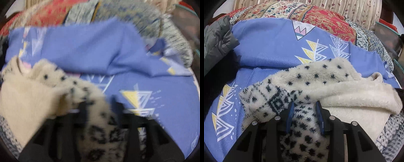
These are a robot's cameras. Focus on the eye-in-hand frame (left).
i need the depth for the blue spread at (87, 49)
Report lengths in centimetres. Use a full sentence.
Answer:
In camera coordinates, the blue spread at (87, 49) has a depth of 15 cm.
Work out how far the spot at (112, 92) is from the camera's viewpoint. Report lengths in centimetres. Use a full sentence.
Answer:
The distance from the camera to the spot at (112, 92) is 15 cm.
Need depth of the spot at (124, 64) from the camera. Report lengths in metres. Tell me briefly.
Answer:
The spot at (124, 64) sits 0.15 m from the camera.
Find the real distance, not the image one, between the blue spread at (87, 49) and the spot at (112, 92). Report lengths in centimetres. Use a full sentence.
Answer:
The segment joining the blue spread at (87, 49) and the spot at (112, 92) has a length of 10 cm.
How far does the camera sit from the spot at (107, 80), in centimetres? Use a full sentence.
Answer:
From the lens, the spot at (107, 80) is about 15 cm away.
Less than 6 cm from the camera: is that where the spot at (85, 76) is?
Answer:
no
